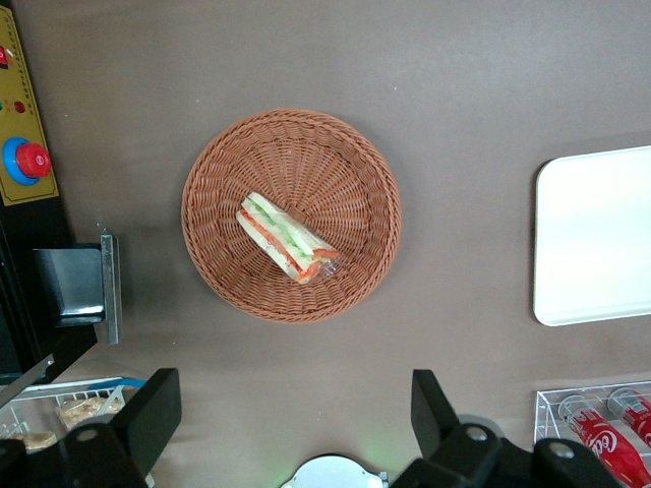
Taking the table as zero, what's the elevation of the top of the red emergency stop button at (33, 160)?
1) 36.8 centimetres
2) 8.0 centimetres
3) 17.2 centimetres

2)

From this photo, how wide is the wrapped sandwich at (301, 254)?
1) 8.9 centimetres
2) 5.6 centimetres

2)

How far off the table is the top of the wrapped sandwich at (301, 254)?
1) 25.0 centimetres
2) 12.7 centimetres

2)

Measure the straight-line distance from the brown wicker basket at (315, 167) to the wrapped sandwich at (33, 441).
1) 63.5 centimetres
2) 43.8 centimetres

1)

